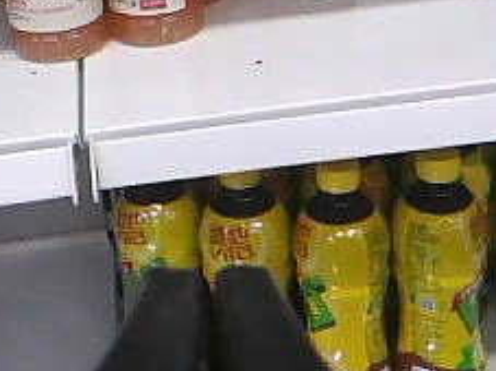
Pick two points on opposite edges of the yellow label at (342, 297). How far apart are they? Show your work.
True size: about 5.8 cm
Endpoints: (302, 297), (385, 297)
Size in pixels = 385 - 302 = 83 px
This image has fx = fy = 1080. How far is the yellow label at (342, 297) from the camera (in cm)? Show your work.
Distance from the camera = focal length * true size / size in pixels = 1080 * 5.8 / 83 = 75.5 cm
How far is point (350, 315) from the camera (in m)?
0.753
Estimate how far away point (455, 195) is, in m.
0.739
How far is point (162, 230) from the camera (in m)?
0.777
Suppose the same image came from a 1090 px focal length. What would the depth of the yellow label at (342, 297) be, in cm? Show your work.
Distance from the camera = focal length * true size / size in pixels = 1090 * 5.8 / 83 = 76.2 cm
